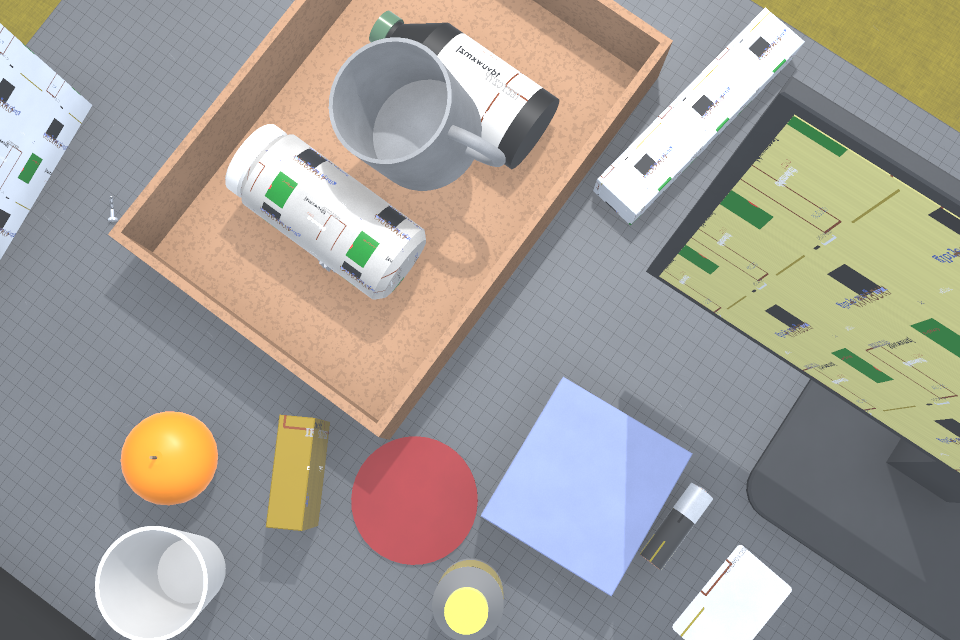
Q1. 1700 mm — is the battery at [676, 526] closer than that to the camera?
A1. Yep.

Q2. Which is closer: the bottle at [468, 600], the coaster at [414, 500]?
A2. The bottle.

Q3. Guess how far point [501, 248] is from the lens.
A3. ~836 mm.

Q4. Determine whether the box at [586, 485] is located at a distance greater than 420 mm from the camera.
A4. Yep.

